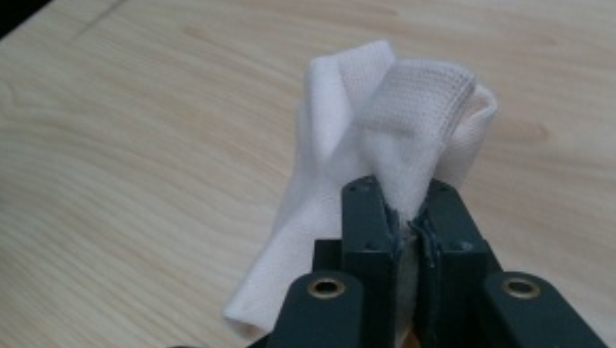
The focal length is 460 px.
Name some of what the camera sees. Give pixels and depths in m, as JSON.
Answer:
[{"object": "bunched sock", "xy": [387, 138], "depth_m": 0.103}]

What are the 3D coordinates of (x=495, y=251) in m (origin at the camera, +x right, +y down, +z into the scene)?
(0.077, 0.032, 0.181)

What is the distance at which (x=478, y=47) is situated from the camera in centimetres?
25.2

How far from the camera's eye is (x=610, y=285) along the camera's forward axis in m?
0.16

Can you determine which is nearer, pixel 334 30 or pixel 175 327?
pixel 175 327

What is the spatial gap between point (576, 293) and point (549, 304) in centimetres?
12.0

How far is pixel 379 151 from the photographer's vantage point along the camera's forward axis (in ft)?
0.34

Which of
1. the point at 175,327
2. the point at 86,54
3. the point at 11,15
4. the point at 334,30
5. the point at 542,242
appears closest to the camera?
the point at 542,242

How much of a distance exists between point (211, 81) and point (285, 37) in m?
0.06

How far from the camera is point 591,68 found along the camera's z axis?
22.1 cm

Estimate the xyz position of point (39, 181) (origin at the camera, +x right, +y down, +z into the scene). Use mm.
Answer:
(-157, 5, 289)

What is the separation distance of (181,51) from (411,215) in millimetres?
277

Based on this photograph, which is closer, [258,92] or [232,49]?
[258,92]

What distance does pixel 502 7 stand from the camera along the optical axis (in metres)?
0.27

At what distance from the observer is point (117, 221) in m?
0.25

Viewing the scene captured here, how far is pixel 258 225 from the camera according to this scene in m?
0.22

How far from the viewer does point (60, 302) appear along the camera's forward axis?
23.1 centimetres

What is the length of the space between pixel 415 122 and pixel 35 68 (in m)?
0.36
